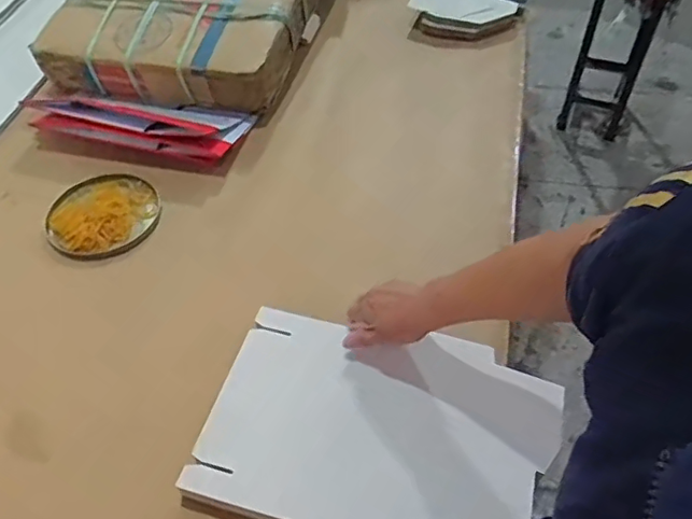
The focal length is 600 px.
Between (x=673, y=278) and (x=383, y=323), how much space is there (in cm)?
43.9

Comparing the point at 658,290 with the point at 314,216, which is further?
the point at 314,216

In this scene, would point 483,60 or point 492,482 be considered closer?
point 492,482

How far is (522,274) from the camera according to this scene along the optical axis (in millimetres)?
514

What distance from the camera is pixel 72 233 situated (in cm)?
90.5

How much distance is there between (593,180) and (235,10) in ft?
4.809

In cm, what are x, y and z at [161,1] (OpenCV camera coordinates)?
(-34.1, -47.7, 111.1)

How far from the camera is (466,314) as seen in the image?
0.574 m

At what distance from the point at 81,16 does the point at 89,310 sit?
57.0 centimetres

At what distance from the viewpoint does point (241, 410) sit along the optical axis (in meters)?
0.670

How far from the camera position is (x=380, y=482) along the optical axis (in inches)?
24.42

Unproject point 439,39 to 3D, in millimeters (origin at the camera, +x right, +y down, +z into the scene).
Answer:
(189, -445, 1213)

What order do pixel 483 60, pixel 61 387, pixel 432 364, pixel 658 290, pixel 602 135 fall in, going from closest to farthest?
pixel 658 290, pixel 432 364, pixel 61 387, pixel 483 60, pixel 602 135

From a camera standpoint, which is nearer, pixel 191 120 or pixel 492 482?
pixel 492 482

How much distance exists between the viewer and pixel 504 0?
1.306 meters

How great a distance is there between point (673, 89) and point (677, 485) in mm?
2598

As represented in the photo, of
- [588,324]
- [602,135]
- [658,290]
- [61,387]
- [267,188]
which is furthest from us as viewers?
[602,135]

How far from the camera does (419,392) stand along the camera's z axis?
679mm

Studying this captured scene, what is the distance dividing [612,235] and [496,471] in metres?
0.414

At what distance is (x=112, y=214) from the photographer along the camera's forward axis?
0.918 metres

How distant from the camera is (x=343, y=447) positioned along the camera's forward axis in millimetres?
647

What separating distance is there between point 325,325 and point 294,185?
62.3 cm

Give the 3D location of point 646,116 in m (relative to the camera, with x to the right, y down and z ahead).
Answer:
(1.181, -0.561, 2.358)
